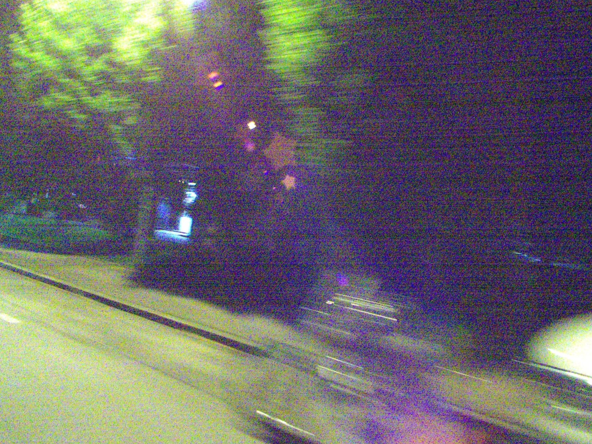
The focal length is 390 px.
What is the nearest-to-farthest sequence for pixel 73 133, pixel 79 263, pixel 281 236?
pixel 79 263 < pixel 73 133 < pixel 281 236

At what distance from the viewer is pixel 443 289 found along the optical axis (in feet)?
36.3

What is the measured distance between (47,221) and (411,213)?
19.6 meters

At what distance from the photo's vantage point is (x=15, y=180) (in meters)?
14.7

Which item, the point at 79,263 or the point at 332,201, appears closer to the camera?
the point at 332,201

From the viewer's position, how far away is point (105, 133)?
1104cm

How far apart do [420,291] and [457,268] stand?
428 inches

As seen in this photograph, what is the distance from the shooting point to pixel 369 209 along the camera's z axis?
6.94 metres

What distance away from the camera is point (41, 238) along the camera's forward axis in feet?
44.9

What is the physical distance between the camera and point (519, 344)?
20.4ft

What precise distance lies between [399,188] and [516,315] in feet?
13.2

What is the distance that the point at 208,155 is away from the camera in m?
9.18

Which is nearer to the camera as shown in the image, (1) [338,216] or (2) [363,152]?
(2) [363,152]

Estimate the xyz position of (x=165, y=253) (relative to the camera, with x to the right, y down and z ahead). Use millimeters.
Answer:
(-4117, 977, 12310)

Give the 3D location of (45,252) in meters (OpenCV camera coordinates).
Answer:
(-7.06, 0.83, 11.00)

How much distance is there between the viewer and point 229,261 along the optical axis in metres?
11.2

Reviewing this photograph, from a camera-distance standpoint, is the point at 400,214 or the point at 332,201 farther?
the point at 332,201

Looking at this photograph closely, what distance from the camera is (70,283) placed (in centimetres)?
733

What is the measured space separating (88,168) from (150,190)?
2236 mm

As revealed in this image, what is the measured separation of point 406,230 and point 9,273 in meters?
8.01

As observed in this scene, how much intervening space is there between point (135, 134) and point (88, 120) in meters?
1.23

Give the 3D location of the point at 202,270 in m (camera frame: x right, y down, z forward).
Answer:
(-2.48, 1.24, 10.28)

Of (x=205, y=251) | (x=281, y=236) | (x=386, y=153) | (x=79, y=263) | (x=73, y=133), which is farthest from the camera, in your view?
(x=281, y=236)
